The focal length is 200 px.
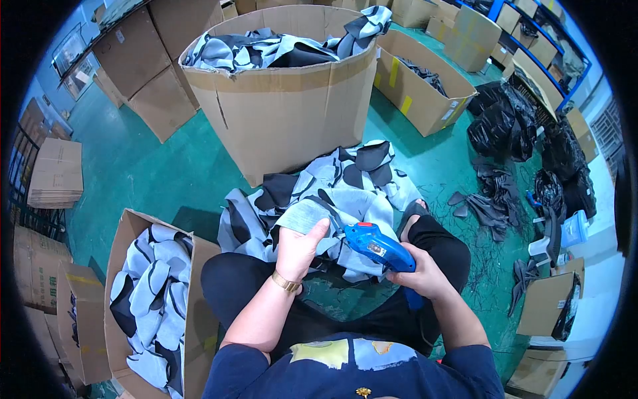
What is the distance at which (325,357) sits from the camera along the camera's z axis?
238 millimetres

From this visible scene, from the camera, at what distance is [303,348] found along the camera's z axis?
25.8 centimetres

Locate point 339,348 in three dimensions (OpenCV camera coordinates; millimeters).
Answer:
(32, 223, 264)

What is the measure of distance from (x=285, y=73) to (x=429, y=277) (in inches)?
18.72

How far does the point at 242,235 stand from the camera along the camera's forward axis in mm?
750

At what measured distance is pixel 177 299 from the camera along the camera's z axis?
1.660 feet

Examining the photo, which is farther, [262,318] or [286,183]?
[286,183]

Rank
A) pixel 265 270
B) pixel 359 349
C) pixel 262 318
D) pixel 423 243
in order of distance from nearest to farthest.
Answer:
pixel 359 349
pixel 262 318
pixel 265 270
pixel 423 243

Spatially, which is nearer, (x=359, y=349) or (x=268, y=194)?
(x=359, y=349)

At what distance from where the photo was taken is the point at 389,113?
1.045 m

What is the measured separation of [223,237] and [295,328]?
1.545 feet

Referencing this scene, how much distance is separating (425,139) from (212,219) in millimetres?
1192

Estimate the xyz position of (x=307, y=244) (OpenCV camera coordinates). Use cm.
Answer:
(-1.8, 5.8, 30.9)

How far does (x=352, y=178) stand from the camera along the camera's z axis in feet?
2.658

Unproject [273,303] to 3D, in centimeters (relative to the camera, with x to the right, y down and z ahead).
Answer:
(-7.5, 15.7, 30.0)

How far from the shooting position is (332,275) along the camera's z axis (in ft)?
2.541

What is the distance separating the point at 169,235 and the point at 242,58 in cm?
66.6

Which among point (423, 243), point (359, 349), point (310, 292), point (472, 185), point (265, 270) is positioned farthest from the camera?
point (472, 185)

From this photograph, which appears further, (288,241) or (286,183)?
(286,183)

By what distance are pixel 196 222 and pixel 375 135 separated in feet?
3.263

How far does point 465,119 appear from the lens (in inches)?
42.16

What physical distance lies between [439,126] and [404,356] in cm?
112.3

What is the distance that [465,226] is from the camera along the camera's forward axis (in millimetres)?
854
